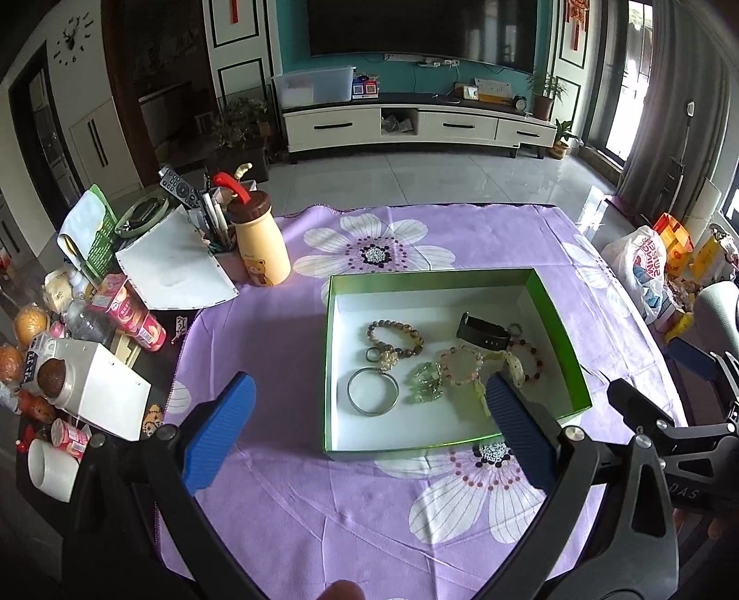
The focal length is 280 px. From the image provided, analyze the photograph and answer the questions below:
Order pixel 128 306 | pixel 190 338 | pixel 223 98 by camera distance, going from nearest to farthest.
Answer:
pixel 128 306 → pixel 190 338 → pixel 223 98

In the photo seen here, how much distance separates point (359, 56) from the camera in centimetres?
141.8

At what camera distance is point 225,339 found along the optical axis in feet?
1.186

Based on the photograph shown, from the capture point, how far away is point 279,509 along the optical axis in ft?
0.732

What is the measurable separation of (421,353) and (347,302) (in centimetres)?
11.8

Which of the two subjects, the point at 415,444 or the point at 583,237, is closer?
the point at 415,444

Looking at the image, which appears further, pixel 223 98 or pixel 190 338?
pixel 223 98

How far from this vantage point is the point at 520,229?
519 mm

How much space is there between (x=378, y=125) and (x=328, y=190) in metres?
0.581

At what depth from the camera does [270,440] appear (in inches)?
10.83

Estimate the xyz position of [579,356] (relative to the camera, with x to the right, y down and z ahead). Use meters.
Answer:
(0.309, 0.094, 0.327)

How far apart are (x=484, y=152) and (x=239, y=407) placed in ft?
7.453

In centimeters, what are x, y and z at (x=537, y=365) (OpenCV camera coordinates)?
(22.3, 9.7, 32.1)

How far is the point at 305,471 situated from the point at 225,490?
0.335 ft

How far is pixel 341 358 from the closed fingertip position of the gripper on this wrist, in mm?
221

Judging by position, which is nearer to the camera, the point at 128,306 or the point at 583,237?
the point at 128,306

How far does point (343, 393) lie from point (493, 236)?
0.395 metres

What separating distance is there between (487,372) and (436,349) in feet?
0.235

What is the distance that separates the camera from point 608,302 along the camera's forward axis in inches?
15.19

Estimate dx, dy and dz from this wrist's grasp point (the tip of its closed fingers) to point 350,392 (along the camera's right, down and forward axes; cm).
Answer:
(-2.2, 8.0, 18.4)

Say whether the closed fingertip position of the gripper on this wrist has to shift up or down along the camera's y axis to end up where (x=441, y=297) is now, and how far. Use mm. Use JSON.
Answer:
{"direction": "up", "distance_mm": 29}

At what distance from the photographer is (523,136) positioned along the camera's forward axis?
5.501 feet

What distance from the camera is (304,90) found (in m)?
1.348

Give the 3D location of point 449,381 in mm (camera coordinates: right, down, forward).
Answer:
(95, 106, 319)

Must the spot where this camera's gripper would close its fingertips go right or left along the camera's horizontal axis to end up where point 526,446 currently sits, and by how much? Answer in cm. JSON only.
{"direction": "right", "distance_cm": 5.1}

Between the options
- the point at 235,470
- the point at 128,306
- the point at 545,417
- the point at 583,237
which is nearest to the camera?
the point at 545,417

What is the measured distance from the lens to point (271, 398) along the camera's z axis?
0.310m
